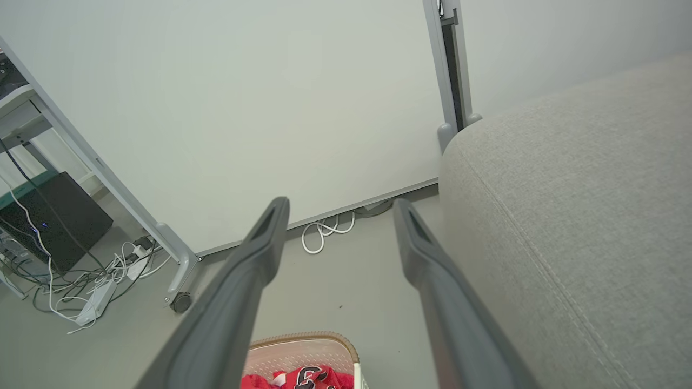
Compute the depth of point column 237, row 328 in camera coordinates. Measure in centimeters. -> Around 6.4 centimeters.
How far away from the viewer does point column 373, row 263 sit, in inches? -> Roughly 28.4 inches.
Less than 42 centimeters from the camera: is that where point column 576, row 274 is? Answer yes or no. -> yes
